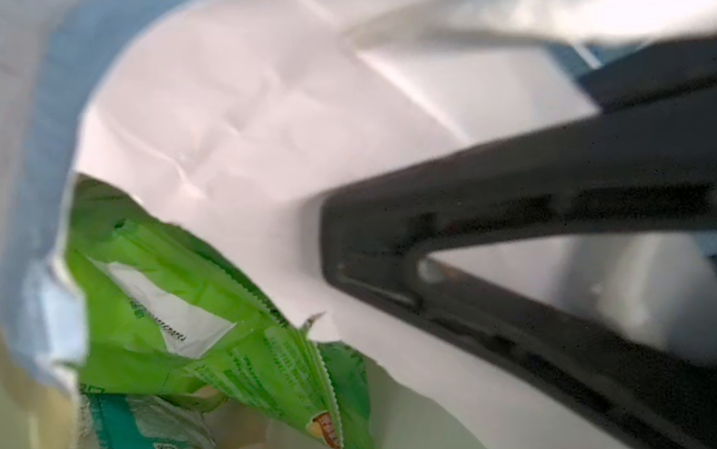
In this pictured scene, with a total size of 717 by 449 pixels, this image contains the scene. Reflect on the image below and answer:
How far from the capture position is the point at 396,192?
91mm

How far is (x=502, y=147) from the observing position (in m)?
0.088

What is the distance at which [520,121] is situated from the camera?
0.090 metres

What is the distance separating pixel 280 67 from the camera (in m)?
0.081

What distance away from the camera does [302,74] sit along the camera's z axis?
0.268 feet

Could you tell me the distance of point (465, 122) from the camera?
0.293 feet

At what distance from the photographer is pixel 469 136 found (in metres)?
0.091

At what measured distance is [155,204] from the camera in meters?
0.097
